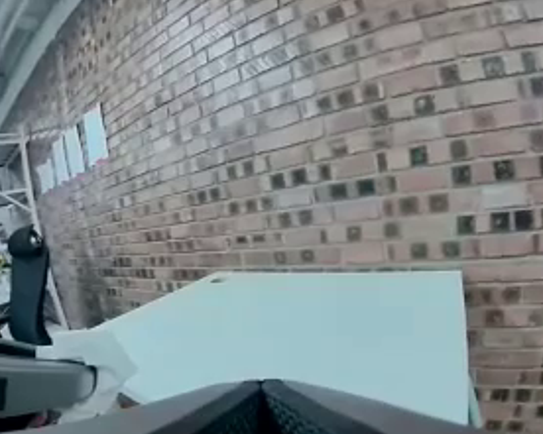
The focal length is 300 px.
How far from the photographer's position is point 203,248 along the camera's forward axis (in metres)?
1.118

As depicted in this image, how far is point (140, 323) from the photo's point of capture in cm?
67.4

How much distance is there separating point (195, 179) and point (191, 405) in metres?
1.062

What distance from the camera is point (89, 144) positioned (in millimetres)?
1489

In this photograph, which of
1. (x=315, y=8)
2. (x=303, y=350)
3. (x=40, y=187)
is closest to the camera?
(x=303, y=350)

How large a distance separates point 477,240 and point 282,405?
0.746 meters

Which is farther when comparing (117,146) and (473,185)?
(117,146)

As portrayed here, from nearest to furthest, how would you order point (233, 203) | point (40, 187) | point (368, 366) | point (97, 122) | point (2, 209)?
point (368, 366), point (233, 203), point (97, 122), point (40, 187), point (2, 209)

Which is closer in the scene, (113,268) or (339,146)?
(339,146)

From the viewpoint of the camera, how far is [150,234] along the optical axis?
1.291 m

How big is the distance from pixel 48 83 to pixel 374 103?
2252 mm

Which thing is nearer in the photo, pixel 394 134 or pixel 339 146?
pixel 394 134

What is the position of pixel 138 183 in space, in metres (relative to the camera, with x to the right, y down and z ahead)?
(-0.604, -0.158, 1.281)

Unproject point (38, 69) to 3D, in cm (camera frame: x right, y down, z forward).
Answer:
(-182.5, -120.4, 186.0)

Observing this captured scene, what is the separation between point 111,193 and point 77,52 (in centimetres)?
94.0

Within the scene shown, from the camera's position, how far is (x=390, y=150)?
721mm

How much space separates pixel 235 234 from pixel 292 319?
1.643ft

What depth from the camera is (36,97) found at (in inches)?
75.79

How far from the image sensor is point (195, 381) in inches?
15.86

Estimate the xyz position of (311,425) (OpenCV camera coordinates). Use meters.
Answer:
(0.011, 0.054, 0.066)

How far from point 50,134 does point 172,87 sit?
4.646 ft

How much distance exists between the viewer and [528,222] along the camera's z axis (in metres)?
0.570

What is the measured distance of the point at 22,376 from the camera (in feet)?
0.396
